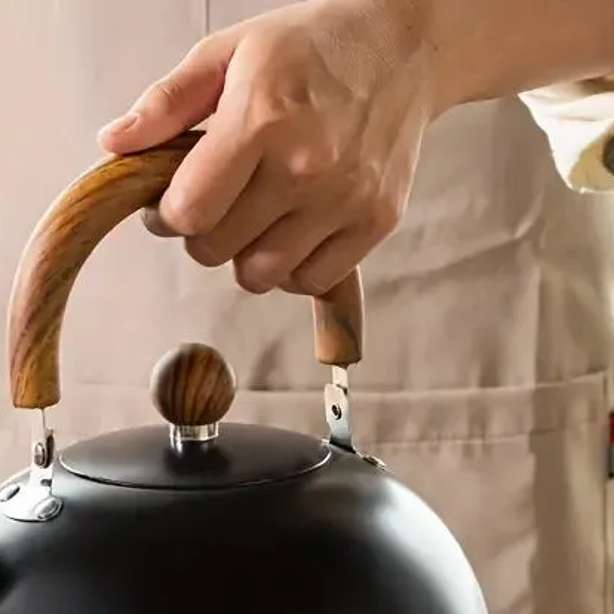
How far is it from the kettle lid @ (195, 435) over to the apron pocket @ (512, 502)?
about 1.5 ft
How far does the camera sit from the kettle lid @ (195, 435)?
about 3.5 ft
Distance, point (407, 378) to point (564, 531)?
about 0.4 ft
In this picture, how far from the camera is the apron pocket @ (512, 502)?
about 4.9 ft
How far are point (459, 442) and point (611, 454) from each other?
about 0.3 ft
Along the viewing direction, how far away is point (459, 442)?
about 4.8 ft
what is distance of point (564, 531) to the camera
about 4.9 ft
